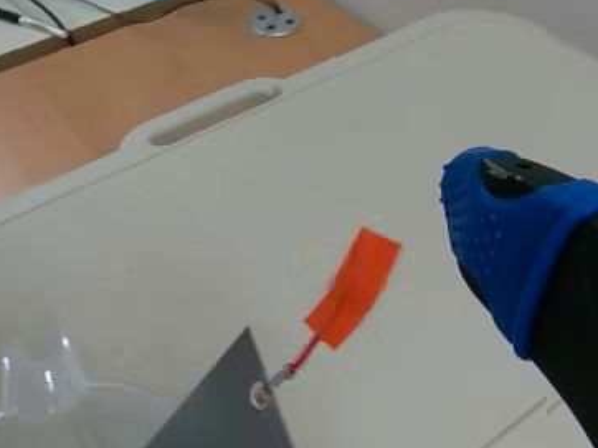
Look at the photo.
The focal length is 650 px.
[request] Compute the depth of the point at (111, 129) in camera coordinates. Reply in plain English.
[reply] Approximately 75.2 cm.
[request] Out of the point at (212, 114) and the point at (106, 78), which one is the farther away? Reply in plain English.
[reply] The point at (106, 78) is farther.
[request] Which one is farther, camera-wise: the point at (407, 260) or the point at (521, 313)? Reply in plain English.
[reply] The point at (407, 260) is farther.
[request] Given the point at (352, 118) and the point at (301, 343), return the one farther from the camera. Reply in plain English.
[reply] It would be the point at (352, 118).
